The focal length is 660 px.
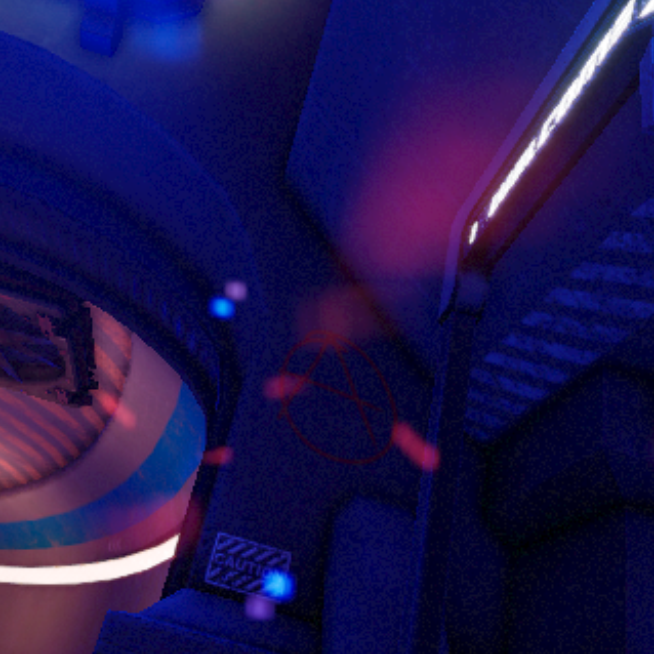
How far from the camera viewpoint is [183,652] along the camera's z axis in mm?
5794

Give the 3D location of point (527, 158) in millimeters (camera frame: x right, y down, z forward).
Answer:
(1236, -1018, 4577)

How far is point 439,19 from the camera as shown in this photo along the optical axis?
6.97 metres

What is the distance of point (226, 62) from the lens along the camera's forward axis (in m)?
11.4

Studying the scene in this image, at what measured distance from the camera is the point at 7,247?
45.3 feet

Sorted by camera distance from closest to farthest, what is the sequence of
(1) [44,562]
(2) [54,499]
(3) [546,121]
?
(3) [546,121] < (2) [54,499] < (1) [44,562]

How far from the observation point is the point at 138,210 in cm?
1210

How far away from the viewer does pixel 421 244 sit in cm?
827

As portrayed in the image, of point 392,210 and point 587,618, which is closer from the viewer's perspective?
point 587,618

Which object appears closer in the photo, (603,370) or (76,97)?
(603,370)

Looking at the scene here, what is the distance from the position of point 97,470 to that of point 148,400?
754 centimetres

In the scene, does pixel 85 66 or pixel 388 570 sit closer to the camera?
pixel 388 570

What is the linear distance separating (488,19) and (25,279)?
1153 centimetres

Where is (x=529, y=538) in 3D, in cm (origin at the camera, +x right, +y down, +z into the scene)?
(232, 248, 765)

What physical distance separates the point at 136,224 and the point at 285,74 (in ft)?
12.1

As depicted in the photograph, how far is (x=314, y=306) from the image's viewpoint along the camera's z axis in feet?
30.3

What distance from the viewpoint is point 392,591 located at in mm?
6379

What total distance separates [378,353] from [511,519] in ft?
9.00

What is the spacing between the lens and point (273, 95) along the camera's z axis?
11.2m

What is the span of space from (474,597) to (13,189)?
10507 mm

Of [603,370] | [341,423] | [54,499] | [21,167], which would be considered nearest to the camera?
[603,370]

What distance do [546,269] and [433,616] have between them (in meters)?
4.12

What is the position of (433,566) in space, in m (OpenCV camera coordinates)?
(0.64, 1.48, 3.93)
